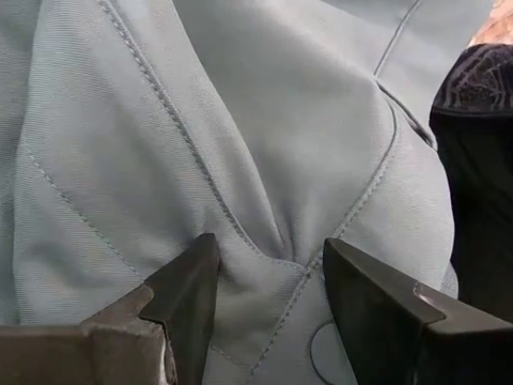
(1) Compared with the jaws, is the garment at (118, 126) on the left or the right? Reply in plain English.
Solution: The garment at (118, 126) lies to the gripper's left.
